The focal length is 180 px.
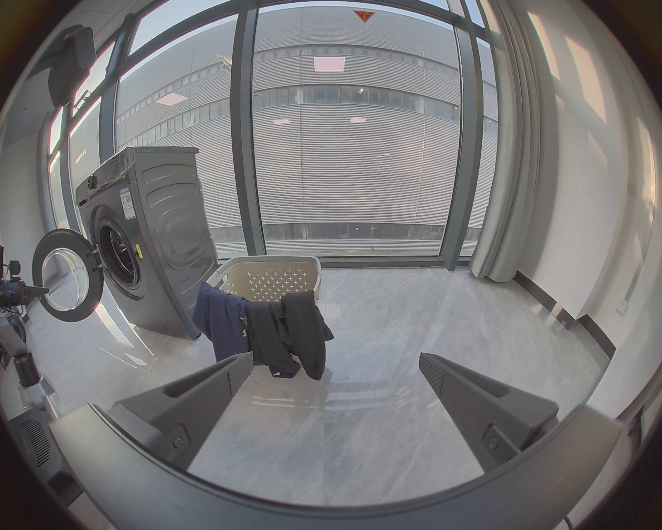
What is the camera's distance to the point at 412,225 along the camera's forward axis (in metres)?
1.28

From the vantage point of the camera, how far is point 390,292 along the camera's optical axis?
1065mm

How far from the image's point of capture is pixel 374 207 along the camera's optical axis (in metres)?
1.21

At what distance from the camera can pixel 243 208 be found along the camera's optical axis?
1024mm

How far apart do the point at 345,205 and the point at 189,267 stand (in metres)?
1.00

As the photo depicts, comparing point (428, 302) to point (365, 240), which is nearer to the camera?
point (428, 302)

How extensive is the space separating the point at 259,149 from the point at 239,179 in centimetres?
25.9

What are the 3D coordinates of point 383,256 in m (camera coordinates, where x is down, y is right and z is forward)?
(-0.058, 0.414, 1.373)

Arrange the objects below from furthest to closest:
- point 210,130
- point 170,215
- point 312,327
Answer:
point 210,130, point 170,215, point 312,327

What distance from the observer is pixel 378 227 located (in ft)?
4.21

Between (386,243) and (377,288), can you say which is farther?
(386,243)

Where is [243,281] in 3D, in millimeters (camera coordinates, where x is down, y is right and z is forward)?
(74, -376, 719)

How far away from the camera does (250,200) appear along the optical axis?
1043 millimetres

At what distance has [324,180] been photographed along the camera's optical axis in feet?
3.64

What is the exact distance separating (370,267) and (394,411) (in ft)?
3.23

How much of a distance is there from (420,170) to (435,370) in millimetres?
1347

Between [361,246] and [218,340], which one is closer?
[218,340]

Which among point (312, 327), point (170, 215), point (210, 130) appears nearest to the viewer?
point (312, 327)

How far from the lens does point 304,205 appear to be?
3.898ft

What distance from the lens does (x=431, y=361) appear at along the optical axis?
3.44 inches

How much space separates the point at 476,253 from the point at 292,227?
1418 millimetres

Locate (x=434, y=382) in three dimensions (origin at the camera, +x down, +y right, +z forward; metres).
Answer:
(0.067, 0.058, 0.081)

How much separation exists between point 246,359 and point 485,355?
0.98 meters
